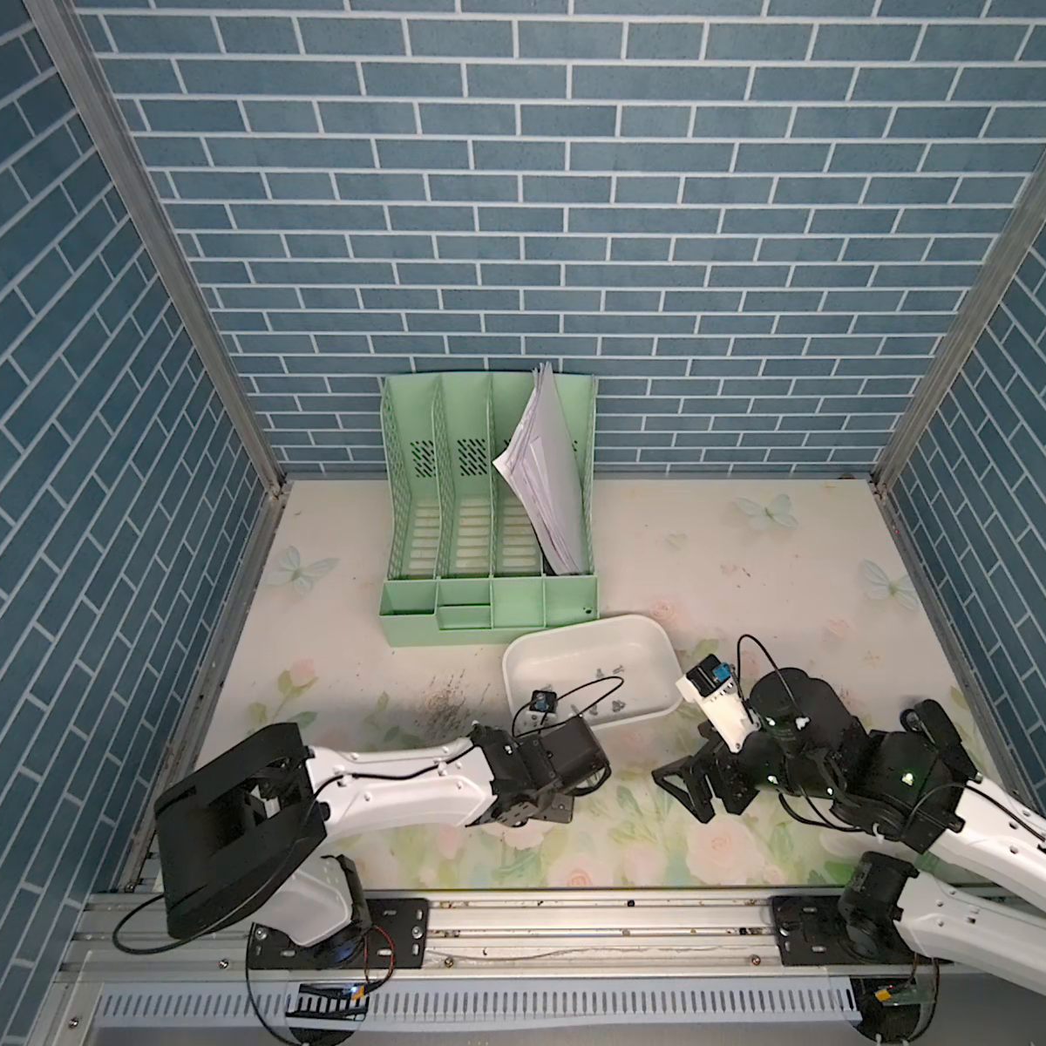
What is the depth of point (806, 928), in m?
0.75
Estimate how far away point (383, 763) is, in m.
0.52
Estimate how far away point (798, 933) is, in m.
0.75
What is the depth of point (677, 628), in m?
1.02
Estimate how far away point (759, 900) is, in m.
0.79
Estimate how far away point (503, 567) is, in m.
1.10
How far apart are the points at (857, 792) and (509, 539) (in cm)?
71.3
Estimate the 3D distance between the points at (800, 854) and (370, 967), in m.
0.53
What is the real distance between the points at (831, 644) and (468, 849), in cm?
62.8
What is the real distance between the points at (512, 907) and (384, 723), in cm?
30.0
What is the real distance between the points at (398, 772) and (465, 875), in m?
0.36
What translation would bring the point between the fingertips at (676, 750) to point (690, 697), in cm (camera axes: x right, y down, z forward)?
0.2, -7.8, -6.9
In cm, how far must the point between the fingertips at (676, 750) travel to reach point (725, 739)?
10.6
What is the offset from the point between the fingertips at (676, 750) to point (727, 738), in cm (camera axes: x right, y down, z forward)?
3.4, -4.2, -9.2
